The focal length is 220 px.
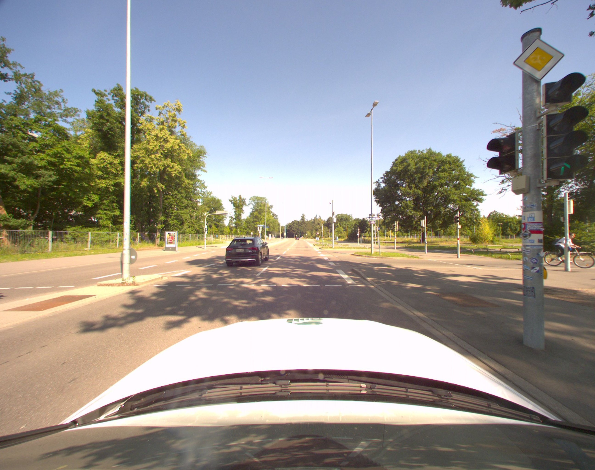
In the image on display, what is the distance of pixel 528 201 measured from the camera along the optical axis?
65.4 ft

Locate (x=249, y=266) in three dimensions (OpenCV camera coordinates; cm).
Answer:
(-256, 158, 1095)

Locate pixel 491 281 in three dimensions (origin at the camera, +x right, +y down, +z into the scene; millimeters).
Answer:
(6062, 1499, 7106)

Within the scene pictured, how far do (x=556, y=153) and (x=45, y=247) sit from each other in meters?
30.5

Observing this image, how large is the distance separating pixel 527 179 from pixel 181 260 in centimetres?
3084

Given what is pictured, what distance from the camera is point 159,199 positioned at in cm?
3801

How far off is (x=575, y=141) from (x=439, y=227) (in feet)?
175

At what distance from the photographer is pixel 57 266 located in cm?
1313

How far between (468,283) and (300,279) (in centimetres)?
530

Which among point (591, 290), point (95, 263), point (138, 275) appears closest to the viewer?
point (591, 290)

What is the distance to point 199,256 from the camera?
19159mm

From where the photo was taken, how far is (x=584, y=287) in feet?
20.6

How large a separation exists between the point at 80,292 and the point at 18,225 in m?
20.6

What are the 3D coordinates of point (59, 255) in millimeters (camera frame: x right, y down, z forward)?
(-20295, 1769, 18687)

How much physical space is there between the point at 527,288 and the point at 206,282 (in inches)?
377

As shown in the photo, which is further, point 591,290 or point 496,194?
point 496,194

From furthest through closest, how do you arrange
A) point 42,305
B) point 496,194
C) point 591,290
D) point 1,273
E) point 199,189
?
1. point 199,189
2. point 496,194
3. point 1,273
4. point 591,290
5. point 42,305

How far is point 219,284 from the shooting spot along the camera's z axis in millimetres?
7027

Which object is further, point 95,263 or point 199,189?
point 199,189

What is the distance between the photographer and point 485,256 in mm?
17300

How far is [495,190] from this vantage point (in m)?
20.3

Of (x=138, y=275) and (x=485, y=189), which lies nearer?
(x=138, y=275)

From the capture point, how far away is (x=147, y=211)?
114 ft
